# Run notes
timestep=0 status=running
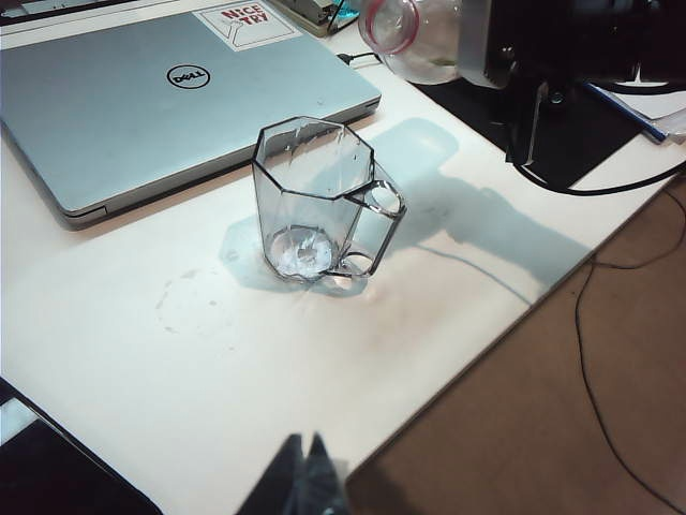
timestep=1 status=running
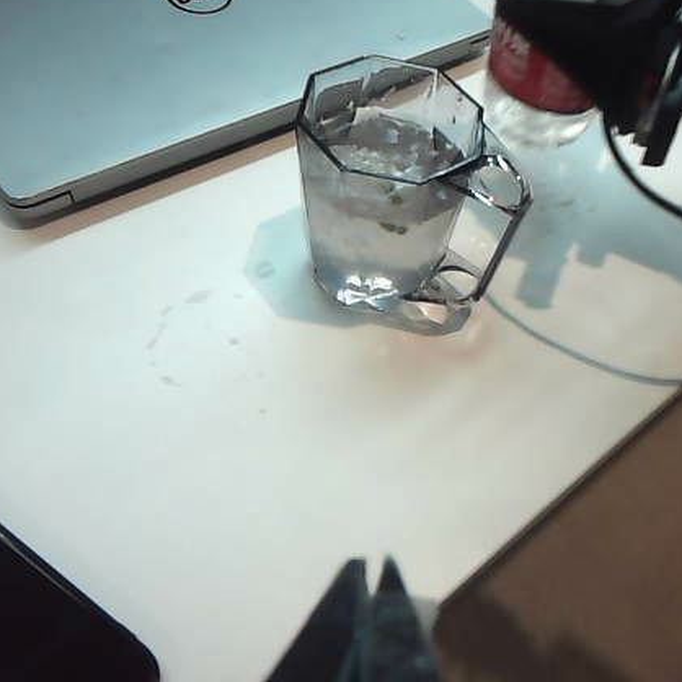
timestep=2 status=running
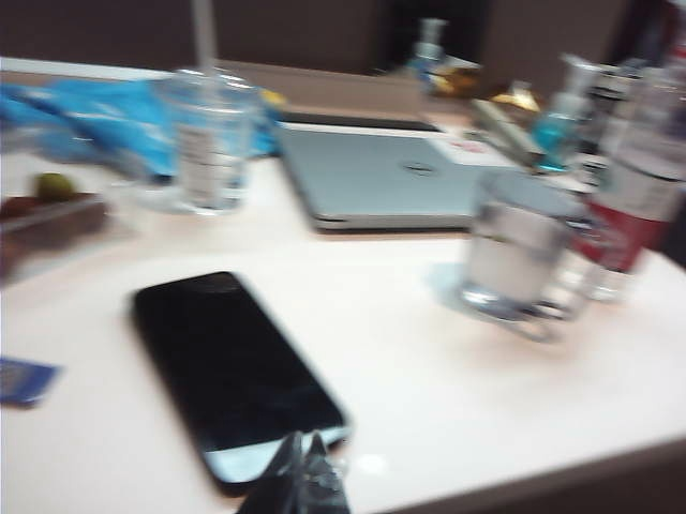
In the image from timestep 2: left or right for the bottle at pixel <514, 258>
Right.
